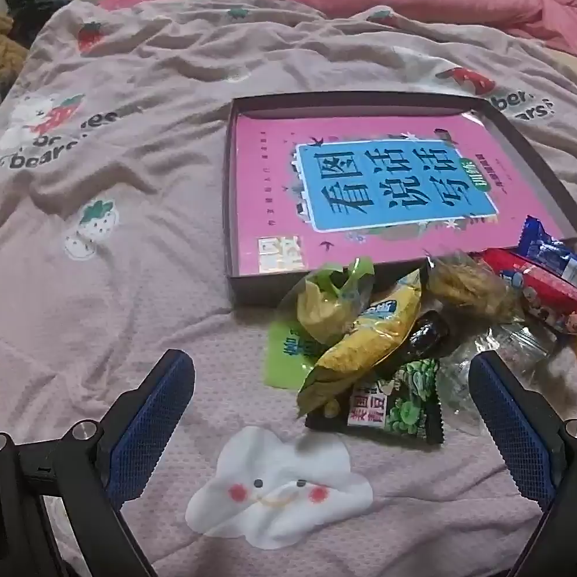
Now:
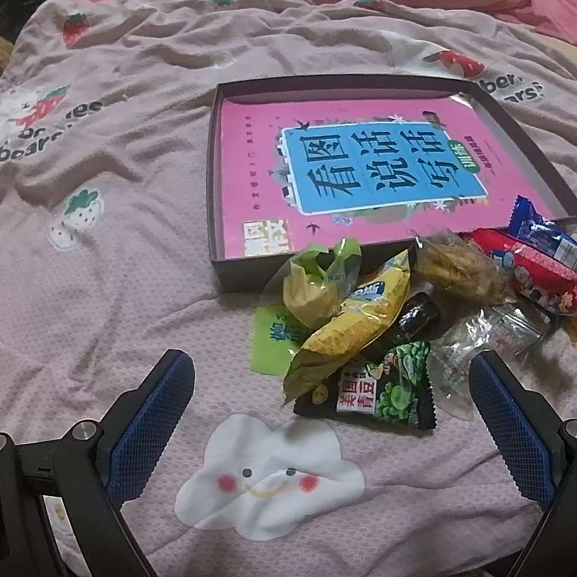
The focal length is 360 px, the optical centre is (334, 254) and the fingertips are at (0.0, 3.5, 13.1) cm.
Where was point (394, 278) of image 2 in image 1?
[406, 296]
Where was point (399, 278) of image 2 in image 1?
[411, 296]
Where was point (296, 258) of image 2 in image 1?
[311, 276]
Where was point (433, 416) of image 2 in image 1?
[441, 431]
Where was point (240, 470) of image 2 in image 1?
[251, 480]
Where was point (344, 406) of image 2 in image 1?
[354, 420]
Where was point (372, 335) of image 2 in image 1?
[384, 353]
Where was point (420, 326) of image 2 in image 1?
[431, 344]
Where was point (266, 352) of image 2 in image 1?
[280, 366]
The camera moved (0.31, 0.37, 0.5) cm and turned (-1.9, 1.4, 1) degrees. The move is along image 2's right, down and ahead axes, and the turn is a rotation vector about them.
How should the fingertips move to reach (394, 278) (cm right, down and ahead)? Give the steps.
Match in image 1: (406, 296)
Lens distortion: small
Without the rotation = (406, 296) rotated by (1.9, -1.4, -1) degrees = (397, 283)
Parallax in y = 283 - 278 = 5 px, too small to triangulate
Depth ≈ 20.2 cm
Right of the camera = (x - centre x) * depth / focal length = (394 - 334) * 20.2 / 360 = 3.4 cm
Down from the camera = (y - centre y) * depth / focal length = (278 - 254) * 20.2 / 360 = 1.3 cm
Offset = (right, down, depth) - fingertips = (3.4, 1.3, 20.2) - (0.0, 3.5, 13.1) = (3.4, -2.2, 7.1) cm
Is that point where the fingertips would close? no
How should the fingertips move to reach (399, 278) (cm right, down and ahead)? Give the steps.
Match in image 1: (411, 296)
Lens distortion: small
Without the rotation = (411, 296) rotated by (1.9, -1.4, -1) degrees = (402, 283)
Parallax in y = 283 - 278 = 5 px, too small to triangulate
Depth ≈ 20.3 cm
Right of the camera = (x - centre x) * depth / focal length = (399 - 334) * 20.3 / 360 = 3.7 cm
Down from the camera = (y - centre y) * depth / focal length = (278 - 254) * 20.3 / 360 = 1.4 cm
Offset = (right, down, depth) - fingertips = (3.7, 1.4, 20.3) - (0.0, 3.5, 13.1) = (3.7, -2.1, 7.2) cm
Is that point where the fingertips would close? no
